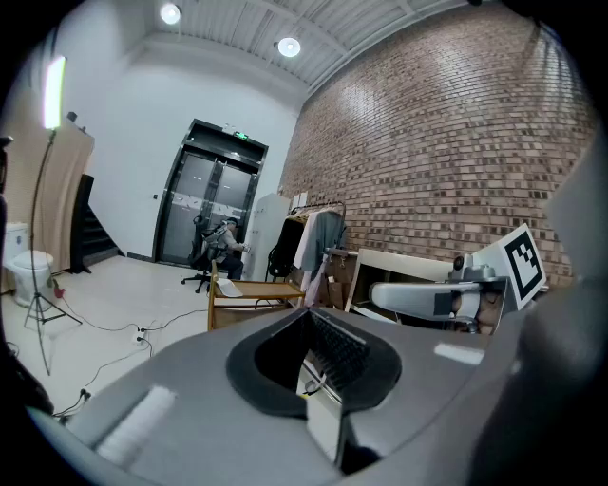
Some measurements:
1. Is the point at (279, 287) less than 0.6m away from where the picture was taken?
[A] No
[B] Yes
[A] No
2. Is the point at (204, 274) less than 1m away from where the picture was taken?
[A] No
[B] Yes
[A] No
3. Is the point at (360, 122) less than 3m away from where the picture was taken?
[A] Yes
[B] No
[A] Yes
